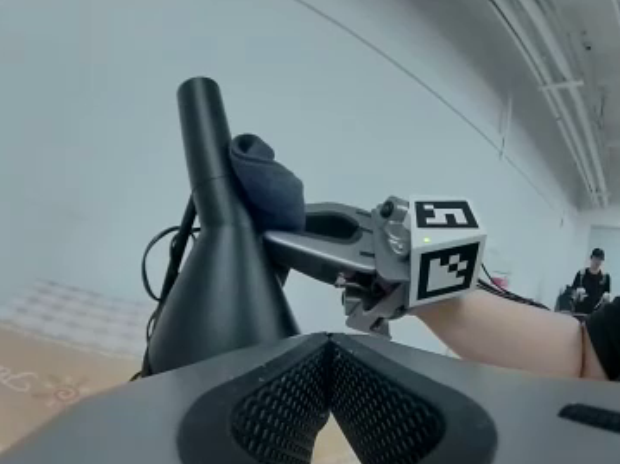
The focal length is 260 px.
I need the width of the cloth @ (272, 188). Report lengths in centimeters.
I'd say 4.2 cm.
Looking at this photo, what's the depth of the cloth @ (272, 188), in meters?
Looks like 0.203 m.
